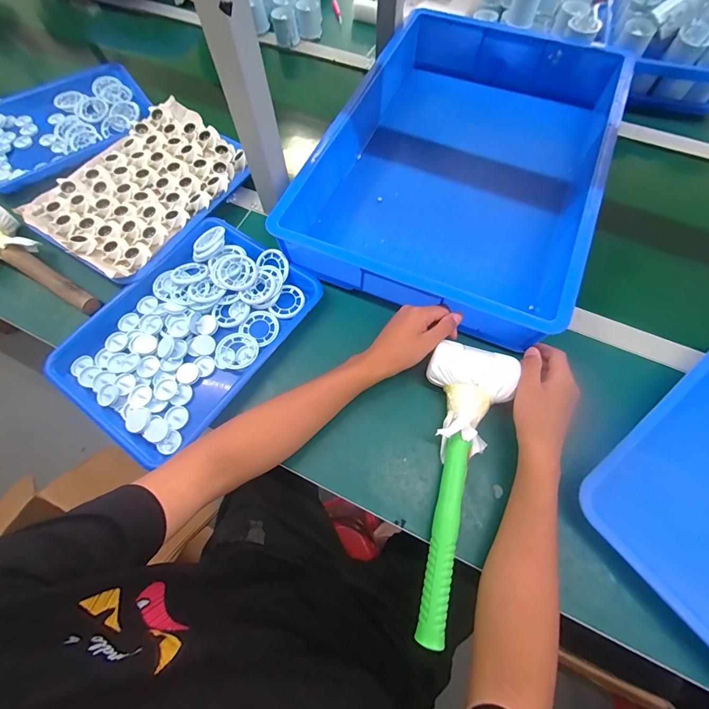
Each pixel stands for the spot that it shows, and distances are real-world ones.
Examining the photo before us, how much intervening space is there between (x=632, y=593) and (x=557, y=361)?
0.26m

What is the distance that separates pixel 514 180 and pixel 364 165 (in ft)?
0.89

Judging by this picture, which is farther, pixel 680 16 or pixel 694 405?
pixel 680 16

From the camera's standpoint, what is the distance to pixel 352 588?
52.9 centimetres

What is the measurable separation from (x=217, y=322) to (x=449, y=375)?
1.108ft

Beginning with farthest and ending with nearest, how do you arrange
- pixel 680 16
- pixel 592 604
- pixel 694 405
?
1. pixel 680 16
2. pixel 694 405
3. pixel 592 604

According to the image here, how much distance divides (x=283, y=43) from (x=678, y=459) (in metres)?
1.09

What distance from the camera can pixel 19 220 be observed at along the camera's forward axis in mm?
598

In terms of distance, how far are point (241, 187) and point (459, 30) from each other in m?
0.52

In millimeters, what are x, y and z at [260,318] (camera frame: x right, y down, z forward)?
(-140, -55, 533)

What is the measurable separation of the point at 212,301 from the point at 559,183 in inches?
24.61

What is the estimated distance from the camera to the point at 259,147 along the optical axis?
0.50 meters

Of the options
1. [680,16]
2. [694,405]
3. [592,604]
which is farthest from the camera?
[680,16]

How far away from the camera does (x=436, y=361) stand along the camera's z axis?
0.45 m

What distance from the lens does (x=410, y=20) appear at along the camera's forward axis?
2.263 ft

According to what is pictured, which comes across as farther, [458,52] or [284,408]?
[458,52]

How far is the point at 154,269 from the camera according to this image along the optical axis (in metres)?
0.55

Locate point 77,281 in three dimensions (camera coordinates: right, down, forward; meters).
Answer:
(-0.480, -0.126, 0.616)

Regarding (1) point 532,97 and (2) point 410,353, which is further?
(1) point 532,97

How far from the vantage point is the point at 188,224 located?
22.57 inches

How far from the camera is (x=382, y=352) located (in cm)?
44.9

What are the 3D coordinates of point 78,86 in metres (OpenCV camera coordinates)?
(-0.592, -0.575, 0.761)

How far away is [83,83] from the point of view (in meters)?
0.76
